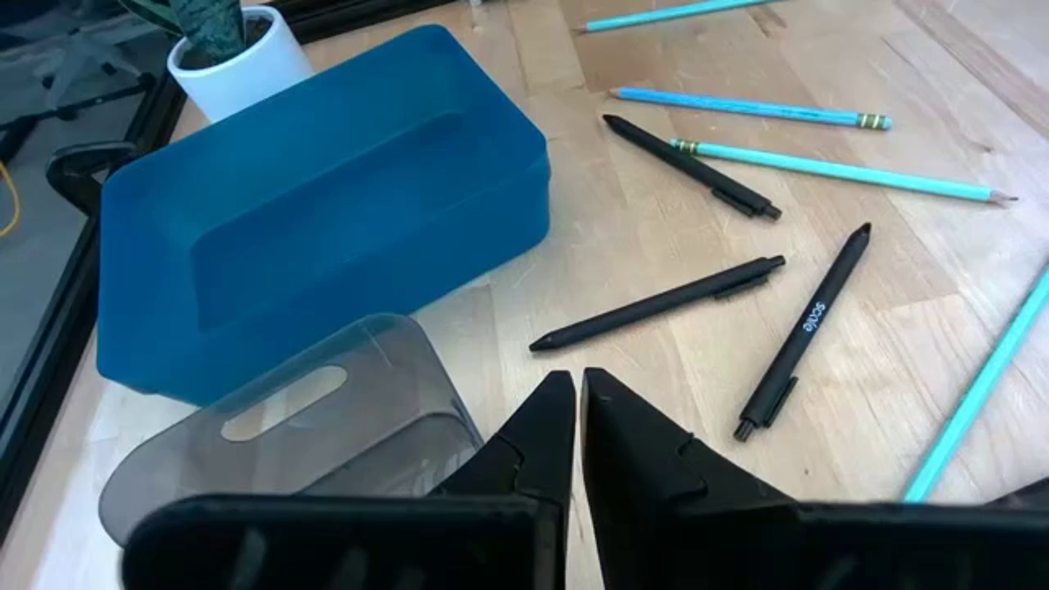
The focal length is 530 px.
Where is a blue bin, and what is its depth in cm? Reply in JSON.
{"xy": [330, 207], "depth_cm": 39.0}
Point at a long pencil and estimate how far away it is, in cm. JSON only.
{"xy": [813, 166], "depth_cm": 31.8}
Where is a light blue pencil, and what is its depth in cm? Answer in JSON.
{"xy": [923, 482], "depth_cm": 21.6}
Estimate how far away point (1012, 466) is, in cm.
21.6
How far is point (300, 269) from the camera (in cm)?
36.1
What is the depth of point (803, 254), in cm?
29.2
